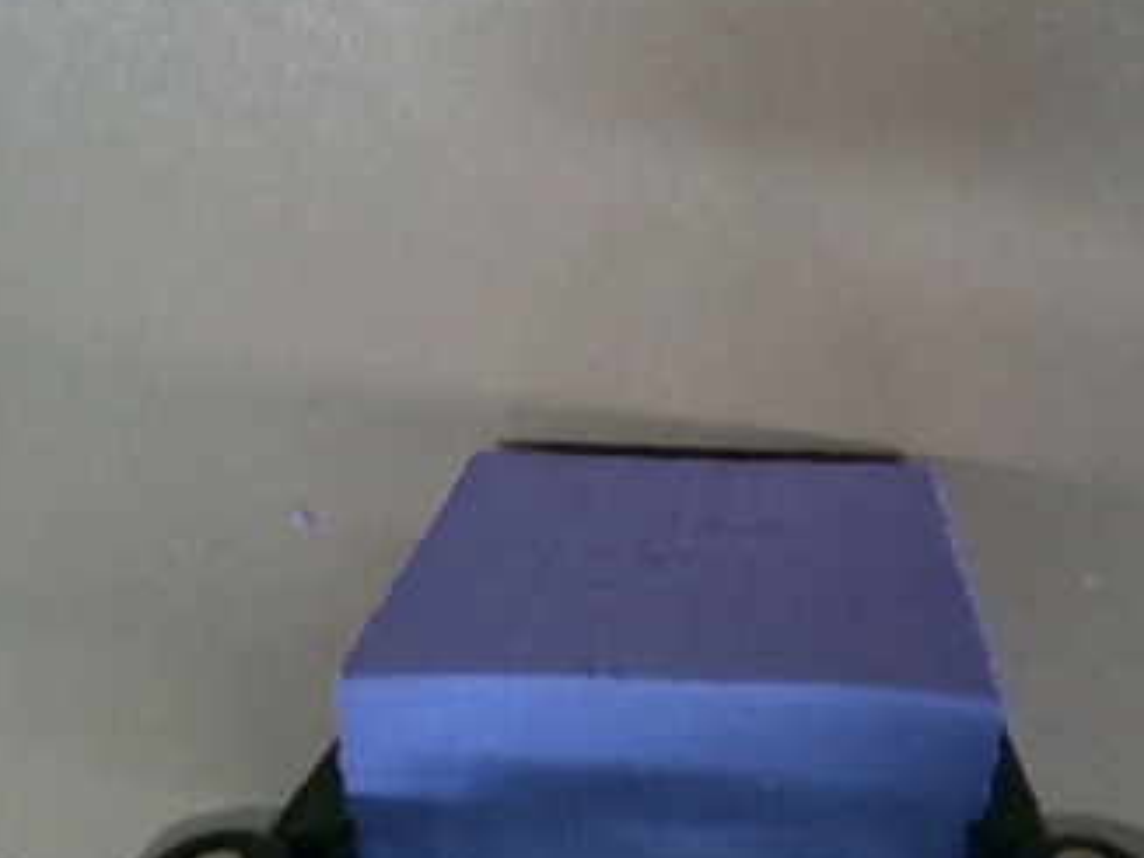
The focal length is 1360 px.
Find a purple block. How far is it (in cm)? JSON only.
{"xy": [673, 716], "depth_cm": 11.9}
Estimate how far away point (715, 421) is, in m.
0.18
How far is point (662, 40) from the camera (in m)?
0.17
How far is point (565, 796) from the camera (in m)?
0.12
